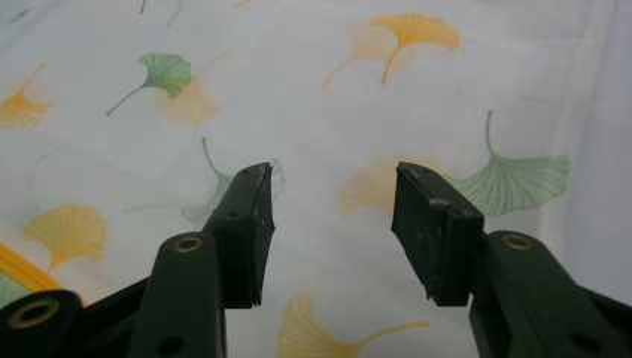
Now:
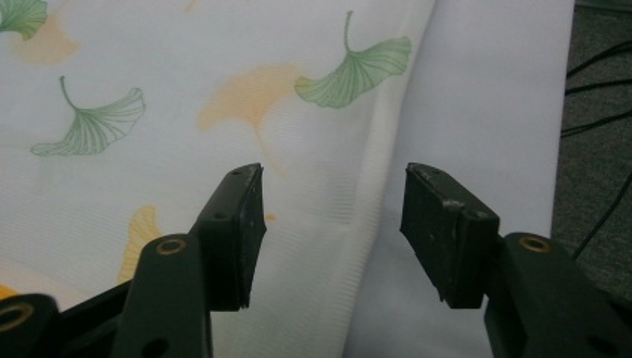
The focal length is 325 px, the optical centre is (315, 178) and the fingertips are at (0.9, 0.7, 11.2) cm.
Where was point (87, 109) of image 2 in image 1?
[228, 175]
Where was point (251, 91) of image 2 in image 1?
[391, 180]
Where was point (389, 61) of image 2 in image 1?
[548, 180]
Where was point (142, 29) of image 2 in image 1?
[280, 99]
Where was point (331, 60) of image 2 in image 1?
[474, 160]
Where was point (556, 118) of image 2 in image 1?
out of view
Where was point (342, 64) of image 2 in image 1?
[486, 168]
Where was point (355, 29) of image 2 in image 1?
[499, 131]
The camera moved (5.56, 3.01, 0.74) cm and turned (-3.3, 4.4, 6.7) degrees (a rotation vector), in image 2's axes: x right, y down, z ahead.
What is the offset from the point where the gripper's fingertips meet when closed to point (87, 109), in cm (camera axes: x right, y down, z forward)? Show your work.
In image 1: (228, 175)
Lens distortion: small
Corrected for the turn = (228, 175) rotated by (3.3, -4.4, -6.7) degrees = (200, 168)
Disparity in x = 200 - 87 = 113 px
Pixels from centre = 200 - 315 = -115 px
Depth = (focal length * move right - pixels from centre * move ahead) / disparity = (325 * 5.56 - (-115) * 0.74) / 113 = (1807 - (-85.1)) / 113 = 1892.1 / 113 = 16.7 cm
Right of the camera = (x - centre x) * depth / focal length = (87 - 315) * 16.7 / 325 = -11.7 cm
Down from the camera = (y - centre y) * depth / focal length = (109 - 178) * 16.7 / 325 = -3.5 cm
Offset = (right, down, depth) - fingertips = (-11.7, -3.5, 16.7) - (0.9, 0.7, 11.2) = (-12.6, -4.2, 5.5) cm
If I closed now, would that point be between the fingertips? no
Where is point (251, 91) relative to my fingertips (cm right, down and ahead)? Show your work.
In image 1: (391, 180)
Lens distortion: small
Corrected for the turn = (391, 180) rotated by (3.3, -4.4, -6.7) degrees = (364, 154)
Disparity in x = 364 - 251 = 113 px
Pixels from centre = 364 - 315 = 49 px
Depth = (focal length * move right - pixels from centre * move ahead) / disparity = (325 * 5.56 - 49 * 0.74) / 113 = (1807 - 36.26) / 113 = 1770.74 / 113 = 15.7 cm
Right of the camera = (x - centre x) * depth / focal length = (251 - 315) * 15.7 / 325 = -3.1 cm
Down from the camera = (y - centre y) * depth / focal length = (91 - 178) * 15.7 / 325 = -4.2 cm
Offset = (right, down, depth) - fingertips = (-3.1, -4.2, 15.7) - (0.9, 0.7, 11.2) = (-4.0, -4.9, 4.5) cm
If I closed now, would that point be between the fingertips? no
